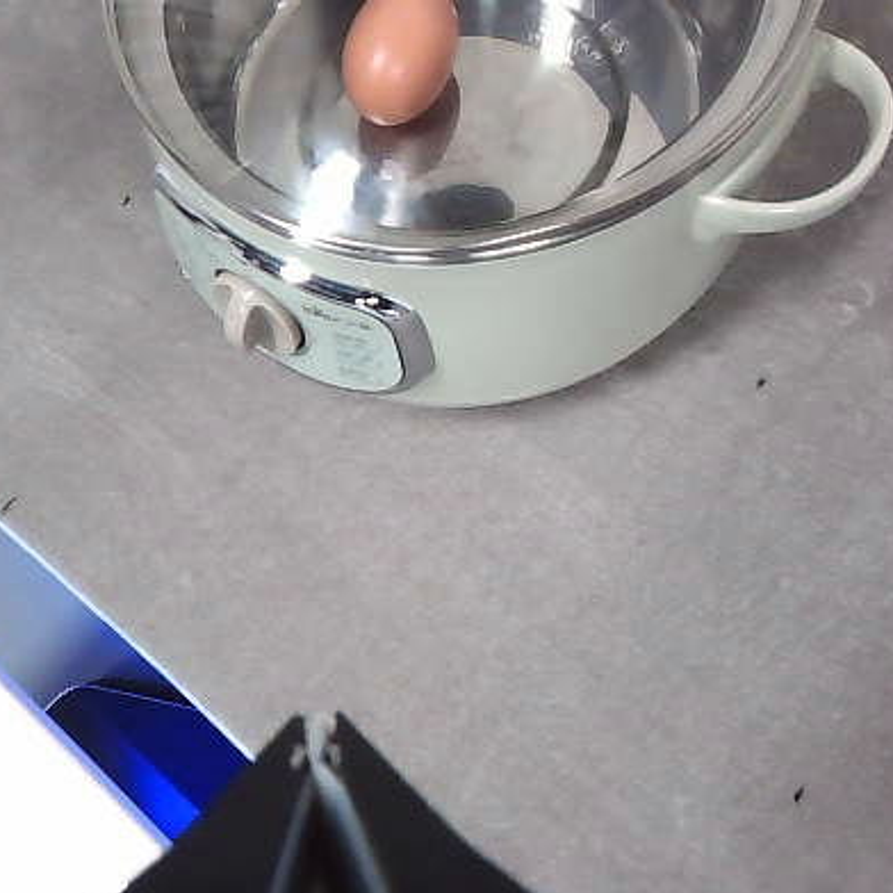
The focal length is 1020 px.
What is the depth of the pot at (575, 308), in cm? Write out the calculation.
Actual size ≈ 23.2 cm
Edges: (156, 203), (848, 203)
Apparent size = 848 − 156 = 692 px
Distance = focal length × actual size ÷ apparent size = 1020 × 23.2 ÷ 692 = 34.2 cm
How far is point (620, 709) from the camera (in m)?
0.403
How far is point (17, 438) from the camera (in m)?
0.474
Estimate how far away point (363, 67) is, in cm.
41.6
